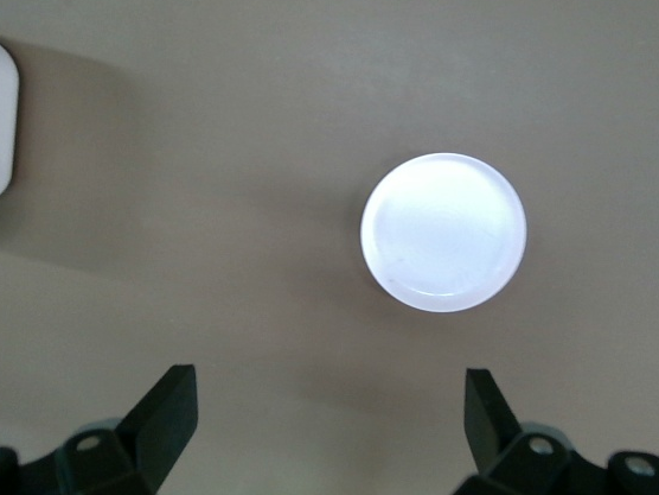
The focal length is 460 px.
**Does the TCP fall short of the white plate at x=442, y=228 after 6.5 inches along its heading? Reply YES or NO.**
YES

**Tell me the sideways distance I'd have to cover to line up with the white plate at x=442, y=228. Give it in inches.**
right 4.1 inches

